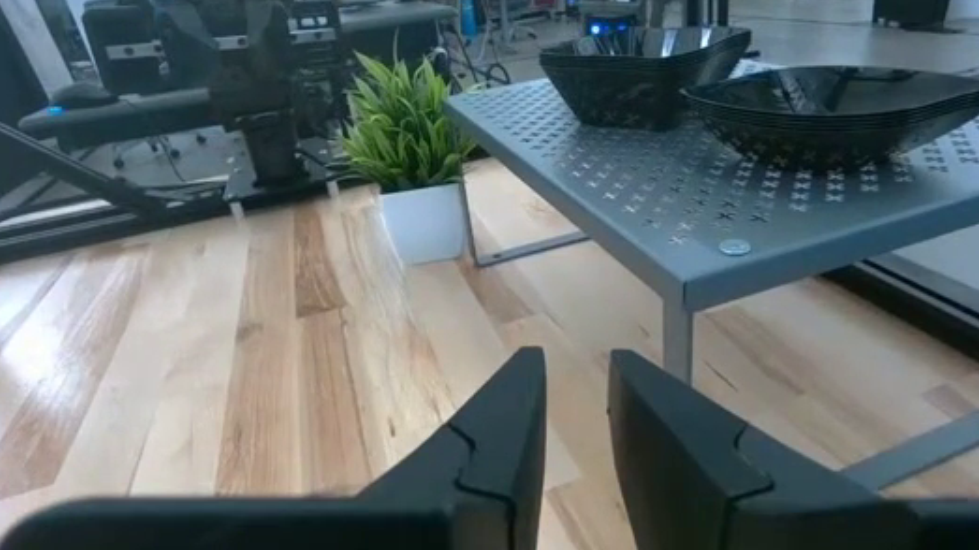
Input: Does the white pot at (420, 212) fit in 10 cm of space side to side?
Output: Yep.
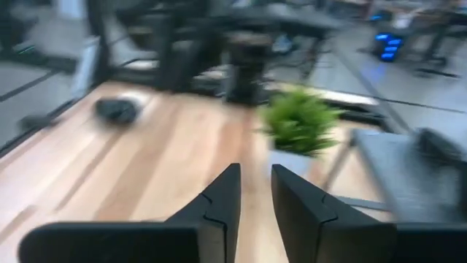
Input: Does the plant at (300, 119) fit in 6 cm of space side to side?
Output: Nope.
